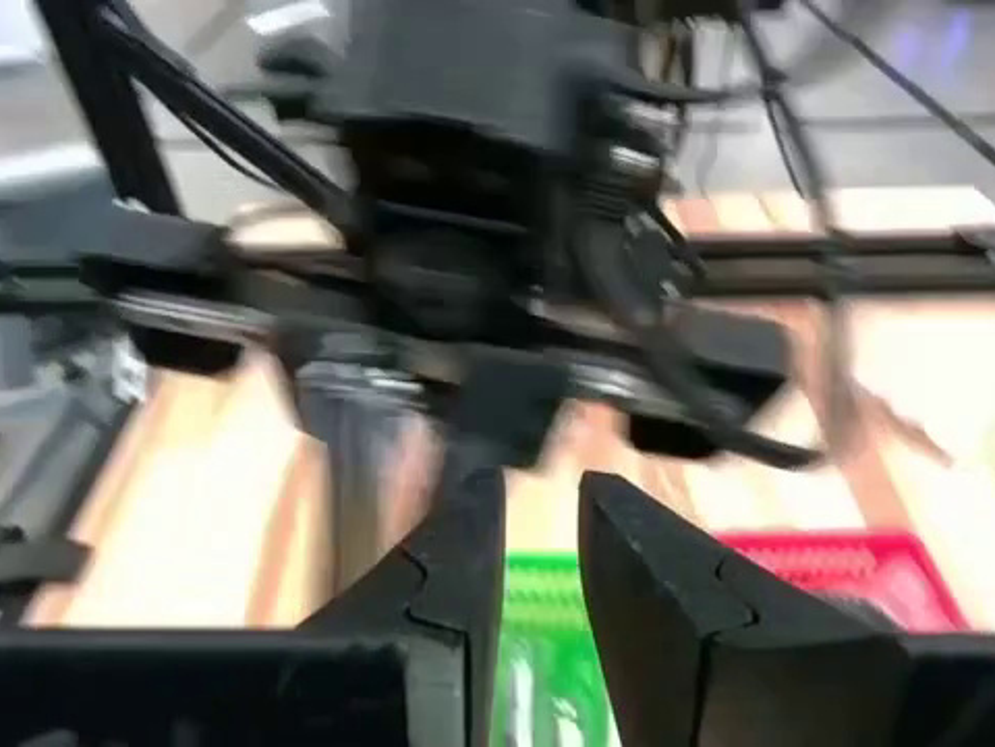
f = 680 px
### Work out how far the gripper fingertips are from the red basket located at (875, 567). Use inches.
roughly 12.4 in

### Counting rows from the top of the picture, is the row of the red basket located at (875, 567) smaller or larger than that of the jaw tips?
larger

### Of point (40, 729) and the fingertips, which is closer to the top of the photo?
the fingertips

